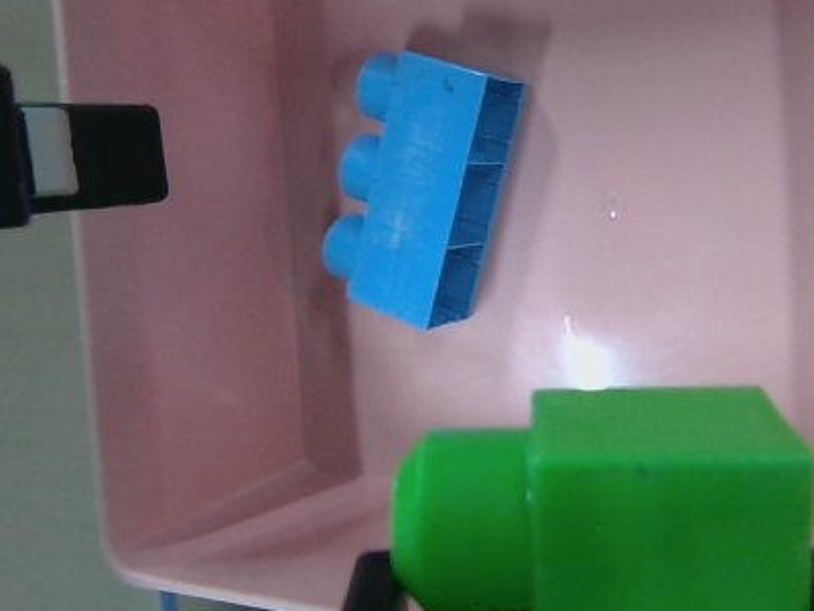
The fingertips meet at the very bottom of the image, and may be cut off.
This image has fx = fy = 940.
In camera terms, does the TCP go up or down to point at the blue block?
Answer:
Up.
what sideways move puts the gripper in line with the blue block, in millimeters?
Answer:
Left by 46 mm.
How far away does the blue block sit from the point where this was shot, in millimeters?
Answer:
About 336 mm.
